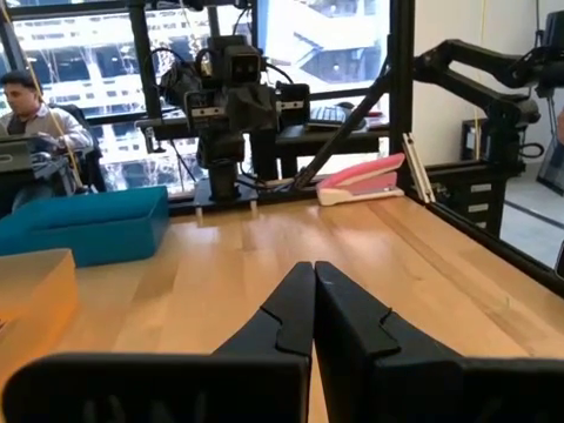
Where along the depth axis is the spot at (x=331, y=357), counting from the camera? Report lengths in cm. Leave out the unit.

8.0

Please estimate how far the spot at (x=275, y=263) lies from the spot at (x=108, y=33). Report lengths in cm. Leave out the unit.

292.8

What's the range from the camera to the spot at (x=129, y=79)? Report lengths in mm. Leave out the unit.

2876

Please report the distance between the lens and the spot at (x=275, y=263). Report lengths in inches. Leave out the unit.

20.8

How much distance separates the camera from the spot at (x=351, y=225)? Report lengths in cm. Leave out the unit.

63.5

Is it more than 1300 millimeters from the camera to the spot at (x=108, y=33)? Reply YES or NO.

YES

